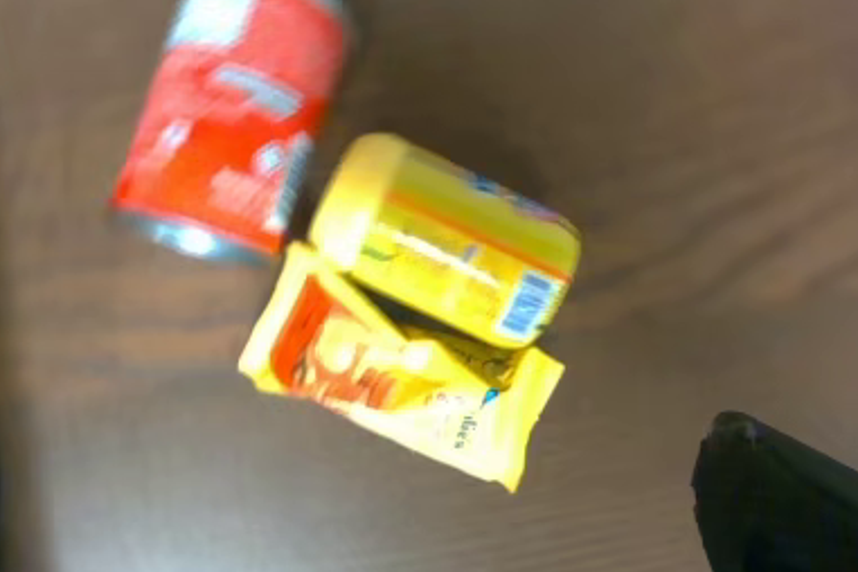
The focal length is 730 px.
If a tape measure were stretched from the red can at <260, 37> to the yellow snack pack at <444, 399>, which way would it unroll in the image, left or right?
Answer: Right.
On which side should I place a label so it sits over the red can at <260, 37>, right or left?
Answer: Left.
